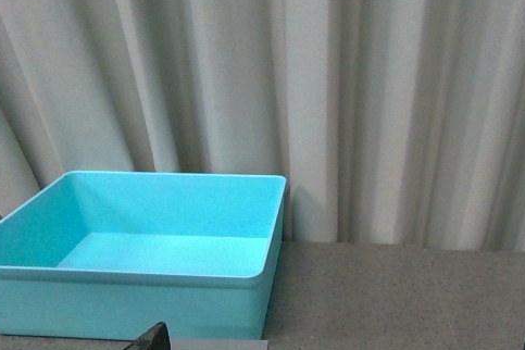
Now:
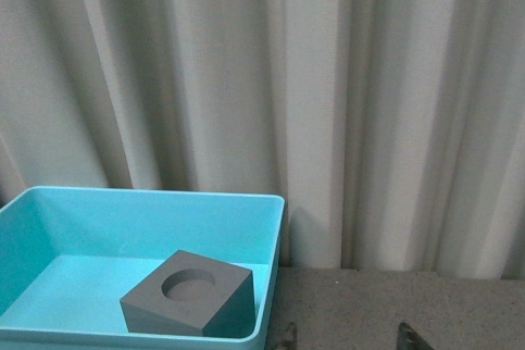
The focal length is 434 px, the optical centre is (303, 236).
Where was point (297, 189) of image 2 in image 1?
[297, 170]
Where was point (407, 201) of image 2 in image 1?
[393, 180]
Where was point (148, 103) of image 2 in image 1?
[169, 98]
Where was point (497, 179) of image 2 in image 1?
[471, 159]
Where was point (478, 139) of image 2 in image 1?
[455, 125]
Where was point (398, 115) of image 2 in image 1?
[383, 104]
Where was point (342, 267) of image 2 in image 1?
[339, 241]
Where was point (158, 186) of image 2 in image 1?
[177, 170]
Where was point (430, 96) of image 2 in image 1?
[409, 86]
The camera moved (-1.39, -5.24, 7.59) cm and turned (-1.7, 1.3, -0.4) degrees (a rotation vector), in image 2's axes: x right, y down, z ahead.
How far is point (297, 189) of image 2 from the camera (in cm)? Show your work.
In image 1: (297, 170)
Lens distortion: small
Corrected for the turn = (297, 170) rotated by (1.7, -1.3, 0.4) degrees = (288, 157)
Shift in y = 157 - 189 = -32 px
Pixels from centre = 157 - 236 = -79 px
Depth = (focal length * move down - pixels from centre * move ahead) / shift = (434 * (-5.24) - (-79) * 7.59) / (-32) = (-2274.16 - (-599.61)) / (-32) = -1674.55 / (-32) = 52.3 cm
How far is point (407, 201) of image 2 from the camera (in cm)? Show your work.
In image 1: (393, 180)
Lens distortion: small
Corrected for the turn = (393, 180) rotated by (1.7, -1.3, 0.4) degrees = (384, 168)
Shift in y = 168 - 201 = -33 px
Pixels from centre = 168 - 236 = -68 px
Depth = (focal length * move down - pixels from centre * move ahead) / shift = (434 * (-5.24) - (-68) * 7.59) / (-33) = (-2274.16 - (-516.12)) / (-33) = -1758.04 / (-33) = 53.3 cm
